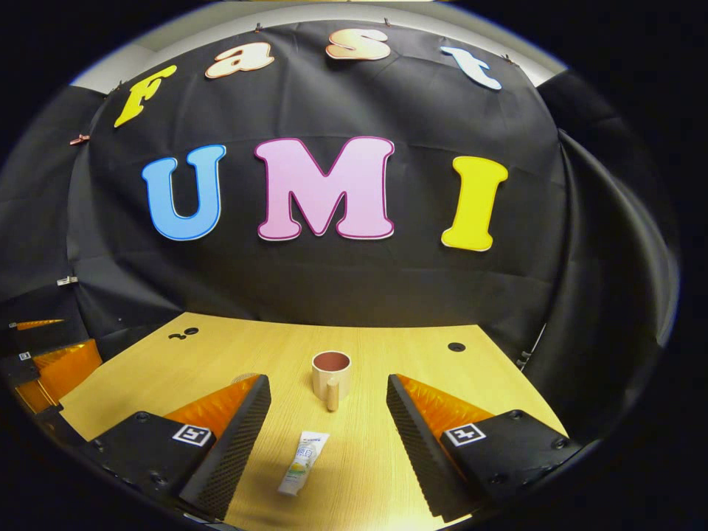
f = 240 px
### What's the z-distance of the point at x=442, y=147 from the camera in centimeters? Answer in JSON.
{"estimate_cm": 53.8}

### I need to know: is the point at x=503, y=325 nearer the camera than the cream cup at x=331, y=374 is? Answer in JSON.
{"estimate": false}

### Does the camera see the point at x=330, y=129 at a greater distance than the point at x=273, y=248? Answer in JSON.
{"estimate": false}

